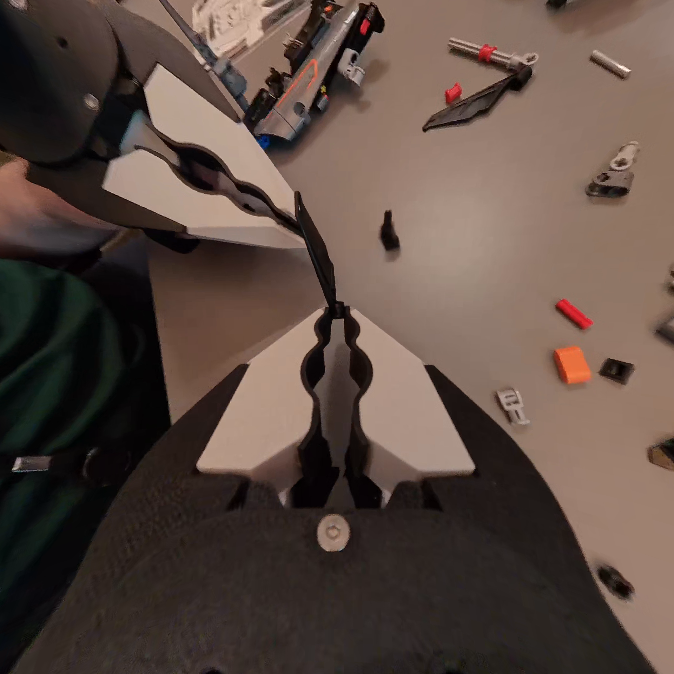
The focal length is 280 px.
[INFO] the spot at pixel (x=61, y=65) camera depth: 0.12 meters
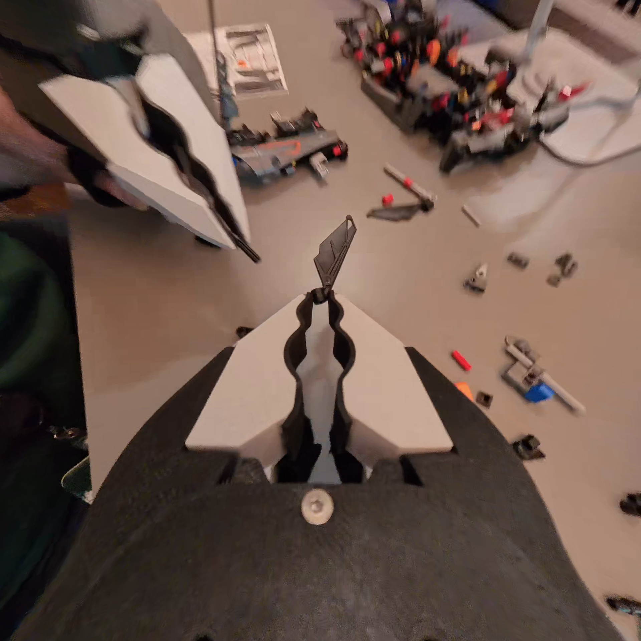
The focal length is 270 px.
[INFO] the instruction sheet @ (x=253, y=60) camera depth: 0.34 meters
